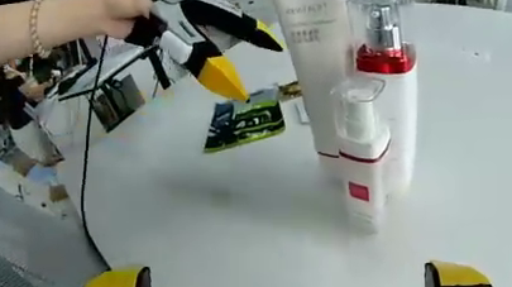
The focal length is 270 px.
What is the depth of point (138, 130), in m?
0.495
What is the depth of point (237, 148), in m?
0.346
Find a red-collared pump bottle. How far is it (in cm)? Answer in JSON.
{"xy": [384, 54], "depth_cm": 15.1}
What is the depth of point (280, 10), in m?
0.175
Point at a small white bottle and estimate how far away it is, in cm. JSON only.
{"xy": [362, 132], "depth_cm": 14.4}
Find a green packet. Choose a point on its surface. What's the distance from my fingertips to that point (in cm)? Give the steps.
Where the fingertips would meet: pixel (309, 260), depth ≈ 12.8 cm
Green packet: pixel (238, 124), depth ≈ 39.0 cm
Forward = object depth − fingertip depth = 39.0 − 12.8 = 26.2 cm
Right of the fingertips ≈ -8.3 cm
Down from the fingertips ≈ -9.5 cm
Straight-line distance = √(forward² + right² + down²) = √(26.2² + (-8.3)² + (-9.5)²) = 29.1 cm
